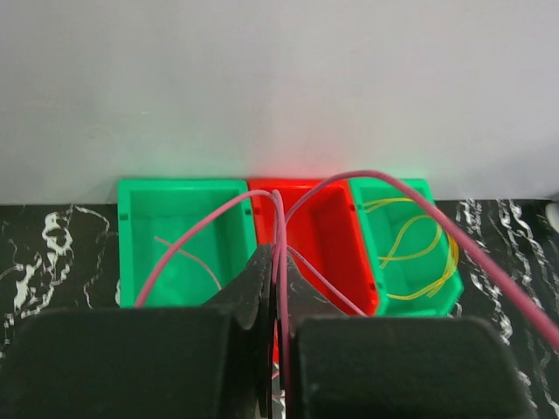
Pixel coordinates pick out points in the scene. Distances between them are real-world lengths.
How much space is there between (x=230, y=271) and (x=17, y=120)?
0.230 meters

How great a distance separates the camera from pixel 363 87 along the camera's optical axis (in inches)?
9.54

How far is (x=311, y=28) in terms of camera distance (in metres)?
0.186

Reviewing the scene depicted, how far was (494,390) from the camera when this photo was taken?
1.16 inches

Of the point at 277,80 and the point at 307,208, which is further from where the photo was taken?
the point at 307,208

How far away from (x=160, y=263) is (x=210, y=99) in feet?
0.637

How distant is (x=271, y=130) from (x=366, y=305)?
8.21 inches

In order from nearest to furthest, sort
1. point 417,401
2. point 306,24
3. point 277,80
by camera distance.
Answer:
point 417,401, point 306,24, point 277,80

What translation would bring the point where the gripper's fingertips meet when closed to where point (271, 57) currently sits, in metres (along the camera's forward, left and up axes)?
(0.052, 0.004, 0.111)

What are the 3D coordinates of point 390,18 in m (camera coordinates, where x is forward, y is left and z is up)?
(0.188, -0.061, 0.108)

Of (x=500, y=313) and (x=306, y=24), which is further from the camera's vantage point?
(x=500, y=313)

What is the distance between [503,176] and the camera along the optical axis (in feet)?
1.617

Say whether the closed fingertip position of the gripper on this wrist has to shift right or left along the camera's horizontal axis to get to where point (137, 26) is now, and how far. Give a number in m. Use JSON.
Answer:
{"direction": "left", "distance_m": 0.069}

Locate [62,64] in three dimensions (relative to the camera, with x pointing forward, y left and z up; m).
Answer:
(0.181, 0.117, 0.080)

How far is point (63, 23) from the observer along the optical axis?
0.159m

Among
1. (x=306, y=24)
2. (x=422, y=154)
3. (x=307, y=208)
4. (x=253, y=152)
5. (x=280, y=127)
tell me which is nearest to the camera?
(x=306, y=24)

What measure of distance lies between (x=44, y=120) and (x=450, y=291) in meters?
0.426

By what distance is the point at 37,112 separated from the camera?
0.213 m

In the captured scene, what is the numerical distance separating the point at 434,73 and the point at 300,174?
161mm

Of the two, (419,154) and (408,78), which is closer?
(408,78)

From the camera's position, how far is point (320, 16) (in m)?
0.179

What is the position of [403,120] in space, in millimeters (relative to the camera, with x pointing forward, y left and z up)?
(295, -106, 81)

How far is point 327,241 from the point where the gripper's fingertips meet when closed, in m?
0.274

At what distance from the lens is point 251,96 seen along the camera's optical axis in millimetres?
231

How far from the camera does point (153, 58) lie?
187 millimetres

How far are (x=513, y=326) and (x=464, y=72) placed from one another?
43.8 cm

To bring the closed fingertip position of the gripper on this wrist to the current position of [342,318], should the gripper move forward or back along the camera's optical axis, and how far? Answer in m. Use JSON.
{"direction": "back", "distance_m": 0.116}
